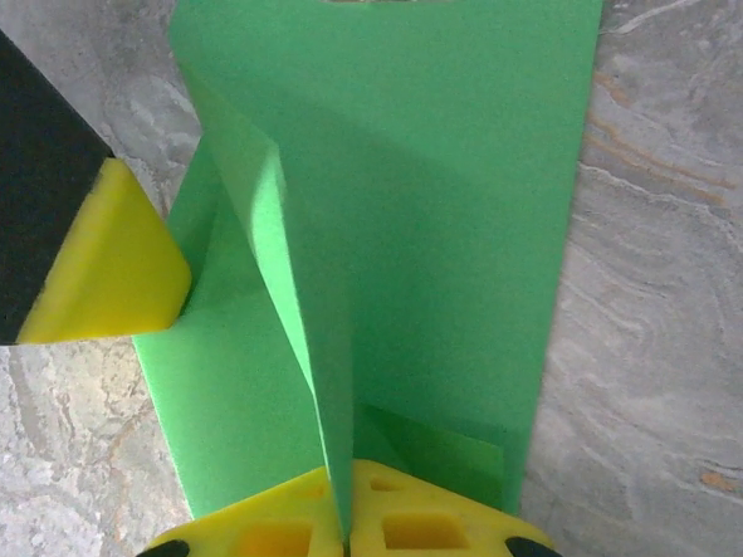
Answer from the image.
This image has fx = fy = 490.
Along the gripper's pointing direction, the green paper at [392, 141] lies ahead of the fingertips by 5.3 cm.
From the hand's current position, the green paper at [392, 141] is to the right.
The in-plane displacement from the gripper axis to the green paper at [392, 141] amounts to 1.1 cm right and 5.7 cm up.
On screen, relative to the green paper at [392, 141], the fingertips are lower.
